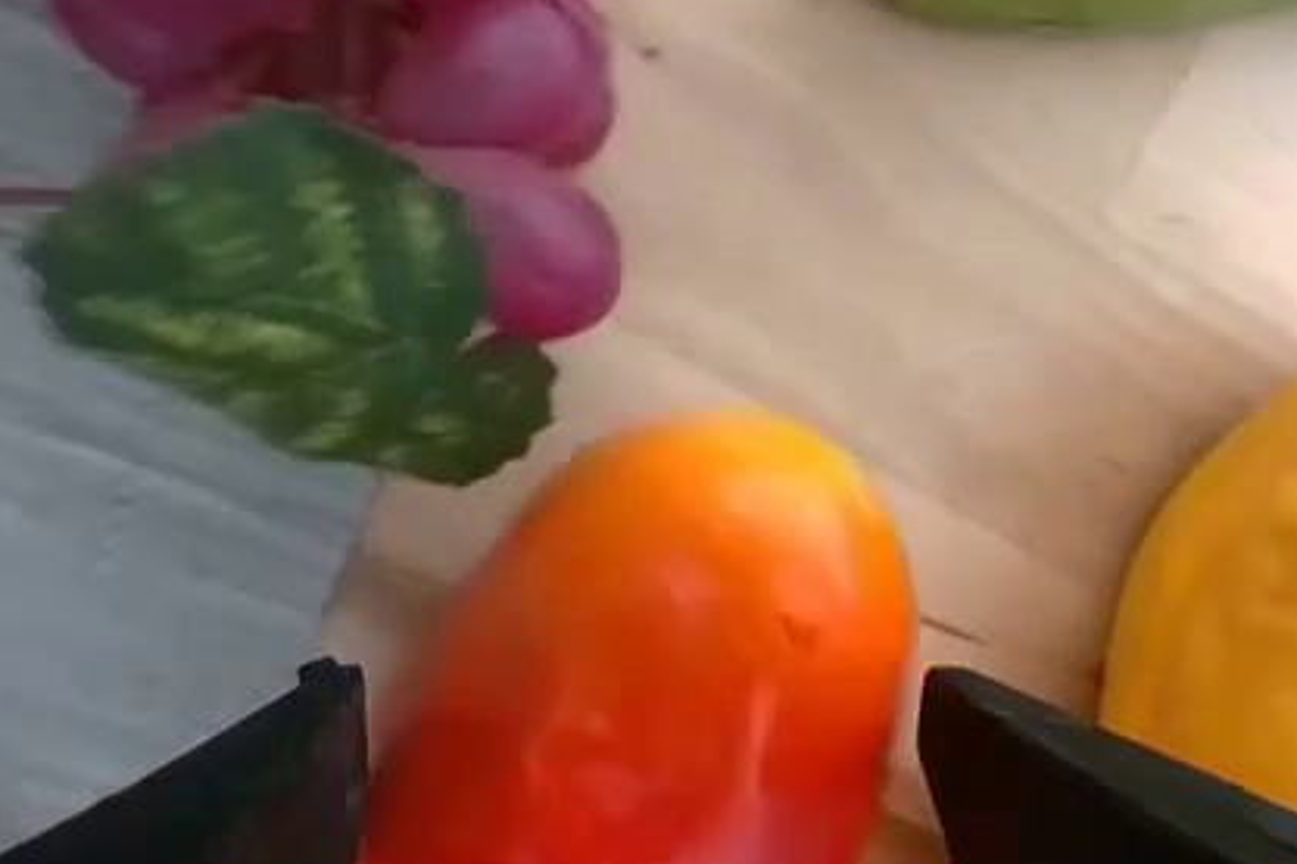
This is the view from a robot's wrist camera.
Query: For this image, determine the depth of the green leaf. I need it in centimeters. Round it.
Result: Roughly 10 centimetres.
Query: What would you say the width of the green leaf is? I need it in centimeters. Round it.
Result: Approximately 3 centimetres.
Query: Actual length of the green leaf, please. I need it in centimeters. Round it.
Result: Estimated 5 centimetres.
